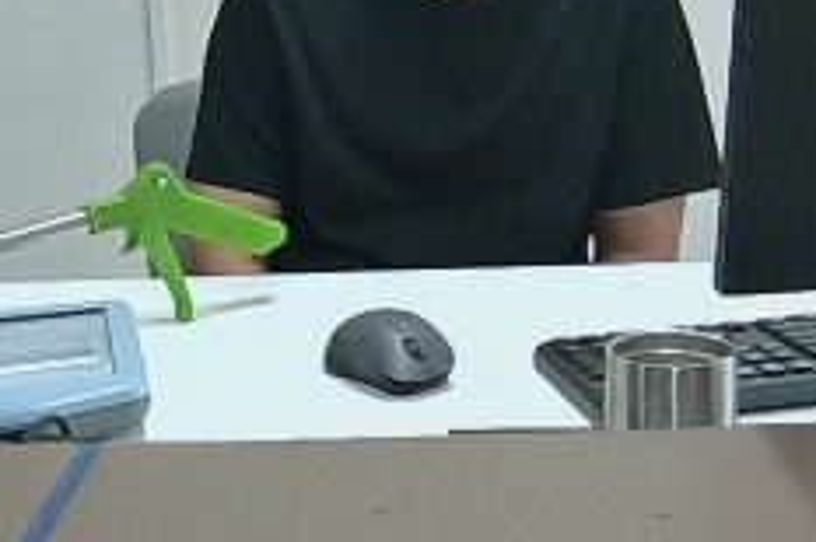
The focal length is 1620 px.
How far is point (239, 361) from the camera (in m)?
1.128
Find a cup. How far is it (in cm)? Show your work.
Pixel: (667, 379)
Edge pixels: (604, 379), (733, 379)
Size in pixels = 733 - 604 = 129 px
Real size: about 5.5 cm
Distance from the camera = focal length * real size / size in pixels = 1620 * 5.5 / 129 = 69.1 cm
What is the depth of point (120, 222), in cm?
119.8
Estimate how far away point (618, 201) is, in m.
1.552
